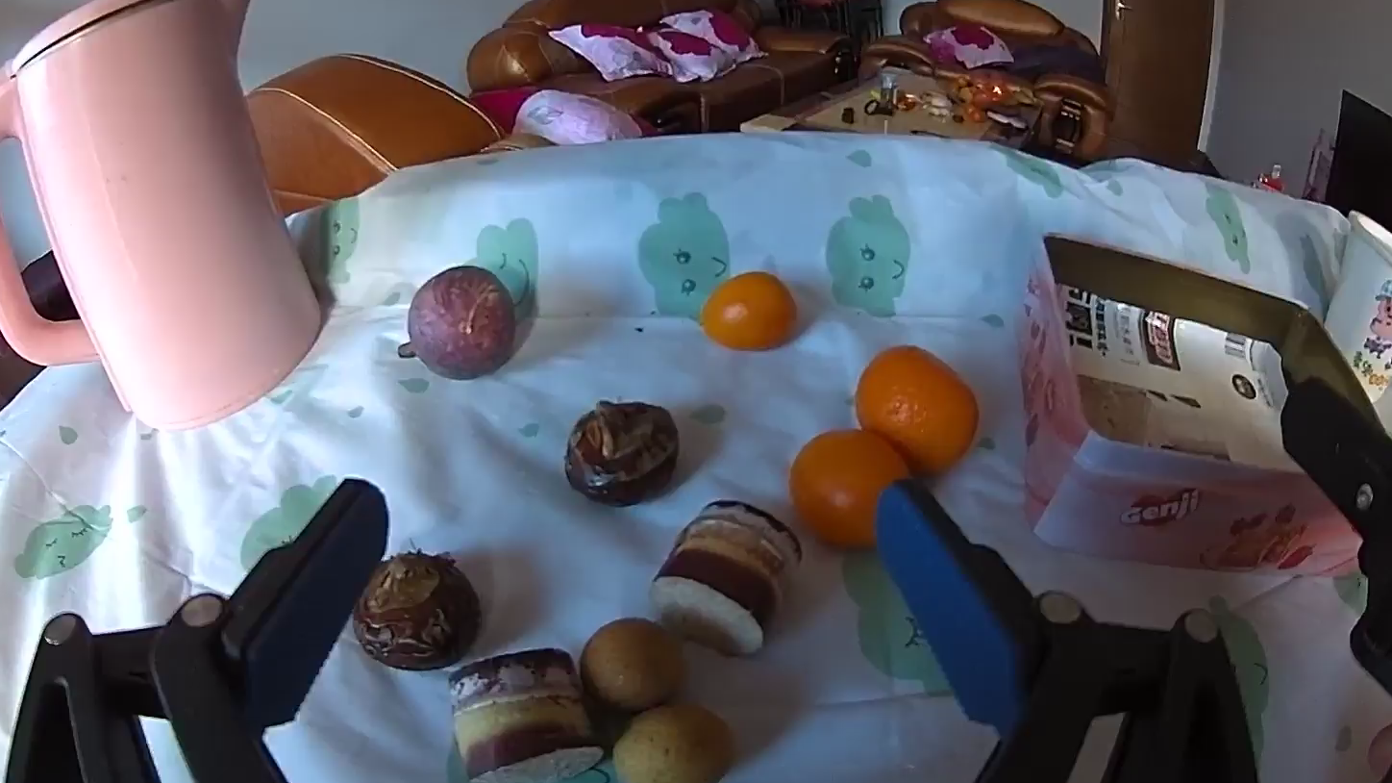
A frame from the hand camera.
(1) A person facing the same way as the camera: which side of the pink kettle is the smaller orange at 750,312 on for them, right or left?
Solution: Right.
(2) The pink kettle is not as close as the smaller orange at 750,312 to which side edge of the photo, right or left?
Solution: Right.
